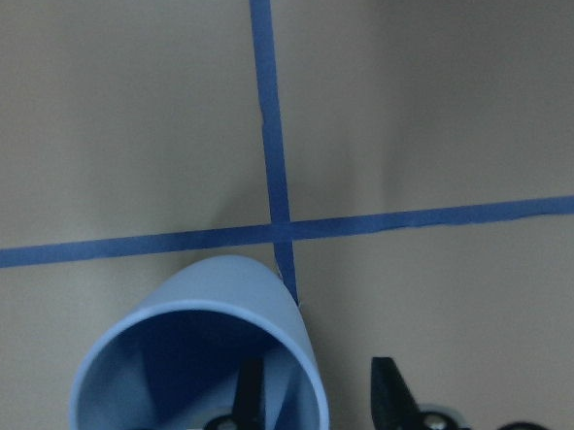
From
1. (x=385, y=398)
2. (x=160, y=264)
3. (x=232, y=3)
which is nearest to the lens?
(x=385, y=398)

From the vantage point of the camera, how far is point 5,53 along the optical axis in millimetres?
239

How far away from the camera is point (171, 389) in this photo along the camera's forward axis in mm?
205

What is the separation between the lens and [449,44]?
0.792ft

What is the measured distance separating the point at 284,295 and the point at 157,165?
103mm

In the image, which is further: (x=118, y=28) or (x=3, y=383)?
(x=3, y=383)

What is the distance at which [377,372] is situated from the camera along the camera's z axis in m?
0.15

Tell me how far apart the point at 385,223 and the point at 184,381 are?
134 mm

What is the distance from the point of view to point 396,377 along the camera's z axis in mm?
141

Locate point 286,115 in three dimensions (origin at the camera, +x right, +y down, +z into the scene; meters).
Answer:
(-0.001, -0.054, 0.246)

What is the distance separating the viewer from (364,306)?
261 mm

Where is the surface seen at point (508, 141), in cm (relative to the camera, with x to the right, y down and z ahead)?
(12.0, -4.0, 24.7)

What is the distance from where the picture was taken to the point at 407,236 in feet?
0.83

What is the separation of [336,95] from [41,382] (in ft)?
0.79

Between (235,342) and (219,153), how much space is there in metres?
0.10

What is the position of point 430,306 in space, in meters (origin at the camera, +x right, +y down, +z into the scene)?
(0.083, 0.053, 0.262)

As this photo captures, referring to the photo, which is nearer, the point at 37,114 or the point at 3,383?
the point at 37,114

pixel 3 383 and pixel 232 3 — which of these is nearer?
pixel 232 3

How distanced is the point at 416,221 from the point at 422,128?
0.05 meters

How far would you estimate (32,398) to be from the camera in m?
0.27

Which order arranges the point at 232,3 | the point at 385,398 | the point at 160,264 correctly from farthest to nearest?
the point at 160,264
the point at 232,3
the point at 385,398

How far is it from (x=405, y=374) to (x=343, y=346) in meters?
0.04

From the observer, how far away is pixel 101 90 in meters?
0.24
